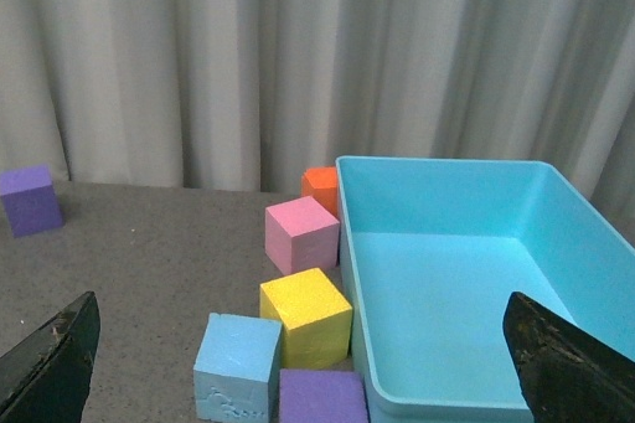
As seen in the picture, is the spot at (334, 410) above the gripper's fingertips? no
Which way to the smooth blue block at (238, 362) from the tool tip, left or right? left
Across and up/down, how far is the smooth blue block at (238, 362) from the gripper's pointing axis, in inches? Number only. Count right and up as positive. [-0.7, -8.8]
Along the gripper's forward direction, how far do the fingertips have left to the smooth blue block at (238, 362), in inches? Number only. 7.1
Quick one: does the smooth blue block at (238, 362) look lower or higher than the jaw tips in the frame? lower
